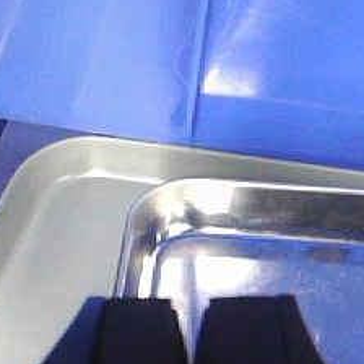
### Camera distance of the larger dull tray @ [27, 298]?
0.312 meters

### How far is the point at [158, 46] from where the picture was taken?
0.326 meters

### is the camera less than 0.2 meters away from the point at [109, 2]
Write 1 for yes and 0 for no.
0

